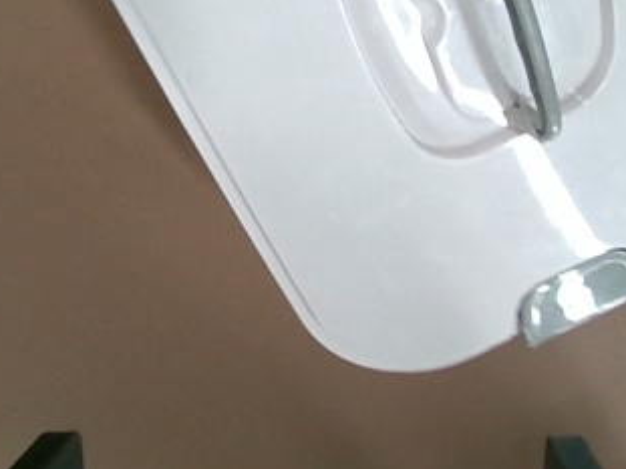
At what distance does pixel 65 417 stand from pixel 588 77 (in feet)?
1.32

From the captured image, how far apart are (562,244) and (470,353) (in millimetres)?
66

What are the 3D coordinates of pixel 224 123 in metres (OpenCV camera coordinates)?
(-0.032, -0.041, 0.288)

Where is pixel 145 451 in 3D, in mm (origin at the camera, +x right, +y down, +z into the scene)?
(-115, 150, 562)

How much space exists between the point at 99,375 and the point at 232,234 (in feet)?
0.44

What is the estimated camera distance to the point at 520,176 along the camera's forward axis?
31.8 centimetres

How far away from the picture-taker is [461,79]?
0.29 metres

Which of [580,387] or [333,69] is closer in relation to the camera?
[333,69]

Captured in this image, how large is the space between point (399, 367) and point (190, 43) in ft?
0.57

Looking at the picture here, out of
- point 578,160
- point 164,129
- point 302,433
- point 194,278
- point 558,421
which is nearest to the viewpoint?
point 578,160

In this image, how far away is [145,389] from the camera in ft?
1.76

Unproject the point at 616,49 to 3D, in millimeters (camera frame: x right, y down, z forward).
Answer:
(121, -74, 298)

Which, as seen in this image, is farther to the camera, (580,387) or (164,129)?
(580,387)

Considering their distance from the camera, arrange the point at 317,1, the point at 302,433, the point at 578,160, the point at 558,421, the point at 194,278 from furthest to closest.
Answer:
the point at 558,421, the point at 302,433, the point at 194,278, the point at 578,160, the point at 317,1

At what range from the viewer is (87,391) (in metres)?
0.53

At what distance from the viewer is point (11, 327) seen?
1.625 ft

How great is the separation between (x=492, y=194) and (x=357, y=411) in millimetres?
295

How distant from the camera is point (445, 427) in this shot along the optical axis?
59.7 centimetres

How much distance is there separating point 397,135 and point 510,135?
0.05 metres

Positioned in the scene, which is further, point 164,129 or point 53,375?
point 53,375

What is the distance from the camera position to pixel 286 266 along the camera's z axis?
0.32 metres

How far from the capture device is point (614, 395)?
610 mm

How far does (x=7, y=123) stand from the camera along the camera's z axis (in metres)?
0.43
